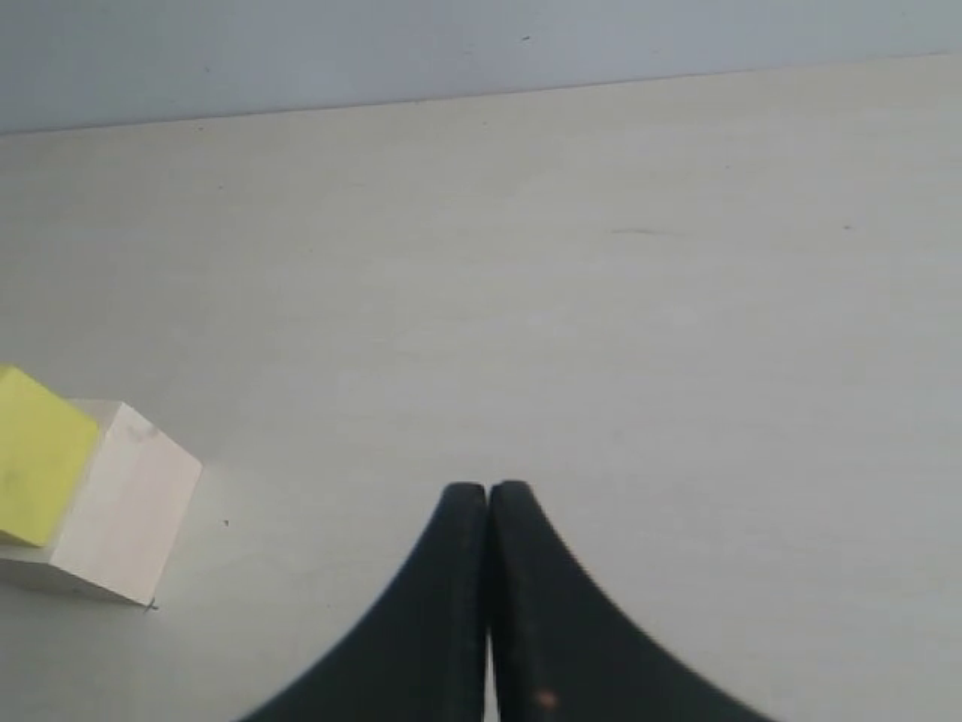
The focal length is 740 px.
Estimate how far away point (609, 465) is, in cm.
38.6
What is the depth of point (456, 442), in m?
0.412
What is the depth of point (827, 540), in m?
0.346
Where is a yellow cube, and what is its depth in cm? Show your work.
Pixel: (48, 436)
Endpoints: (49, 391), (49, 539)
Apparent size = 539 - 391 = 148 px
Physical size: about 6.5 cm
Distance from the camera = focal length * physical size / apparent size = 740 * 6.5 / 148 = 32.5 cm
